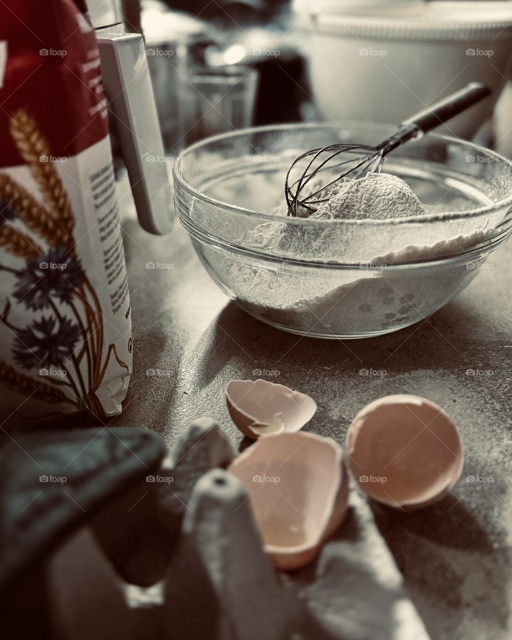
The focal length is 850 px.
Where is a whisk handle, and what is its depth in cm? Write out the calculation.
Location: (448, 106)
Endpoints: (402, 126), (487, 86)
Span in the image = sqrt((487 - 402)^2 + (126 - 86)^2) = 94 px
Actual span ≈ 7.3 cm
Distance = focal length * actual span / span in the image = 850 * 7.3 / 94 = 66.0 cm
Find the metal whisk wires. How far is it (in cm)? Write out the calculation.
Location: (323, 165)
Endpoints: (286, 196), (374, 147)
Span in the image = sqrt((374 - 286)^2 + (196 - 147)^2) = 101 px
Actual span ≈ 7.6 cm
Distance = focal length * actual span / span in the image = 850 * 7.6 / 101 = 64.0 cm
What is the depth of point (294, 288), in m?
0.553
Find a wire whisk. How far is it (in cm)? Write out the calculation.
Location: (365, 153)
Endpoints: (287, 196), (486, 86)
Span in the image = sqrt((486 - 287)^2 + (196 - 86)^2) = 227 px
Actual span ≈ 17.4 cm
Distance = focal length * actual span / span in the image = 850 * 17.4 / 227 = 65.2 cm
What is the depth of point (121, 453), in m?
0.402
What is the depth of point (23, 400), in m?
0.481
